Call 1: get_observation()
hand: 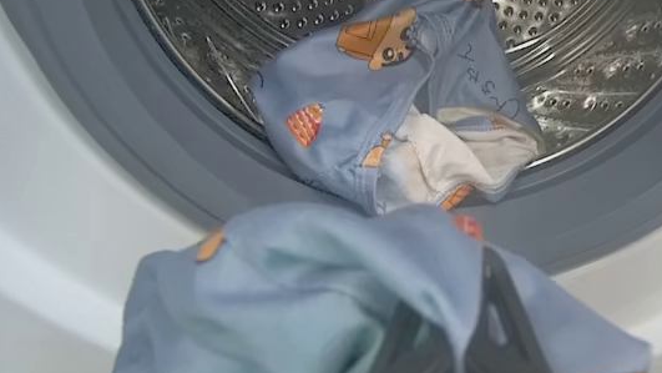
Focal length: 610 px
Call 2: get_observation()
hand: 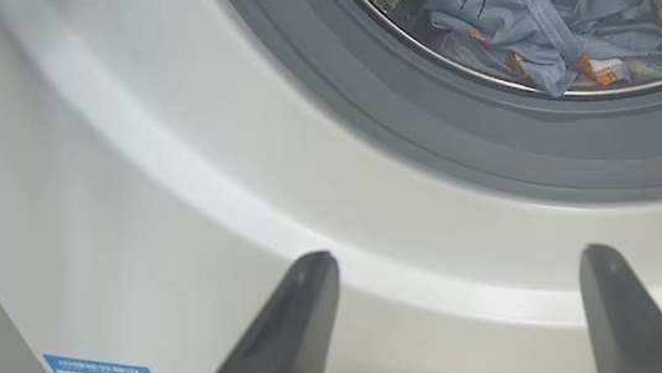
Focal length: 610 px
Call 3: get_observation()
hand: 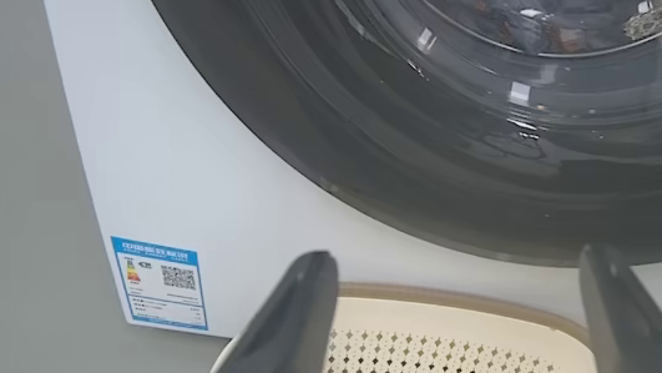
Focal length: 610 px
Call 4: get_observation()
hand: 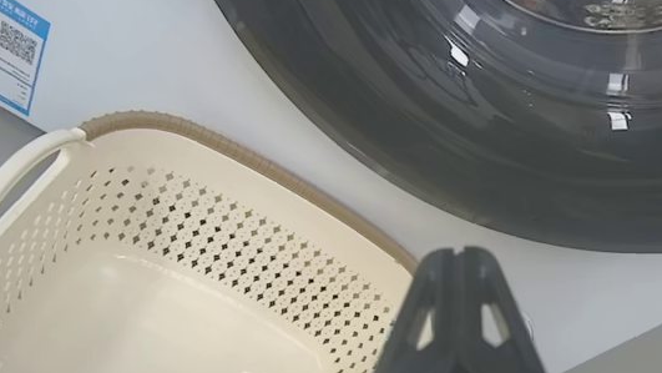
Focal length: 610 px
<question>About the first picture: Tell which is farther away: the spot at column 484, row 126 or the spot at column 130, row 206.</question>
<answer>the spot at column 484, row 126</answer>
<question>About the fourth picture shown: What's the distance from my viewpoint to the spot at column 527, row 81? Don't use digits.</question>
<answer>thirty-six centimetres</answer>
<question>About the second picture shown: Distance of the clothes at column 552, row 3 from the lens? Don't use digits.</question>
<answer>thirty-three centimetres</answer>
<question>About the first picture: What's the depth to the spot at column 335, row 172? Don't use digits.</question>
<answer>thirty-three centimetres</answer>
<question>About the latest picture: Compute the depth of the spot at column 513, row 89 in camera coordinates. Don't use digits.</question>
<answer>thirty-six centimetres</answer>
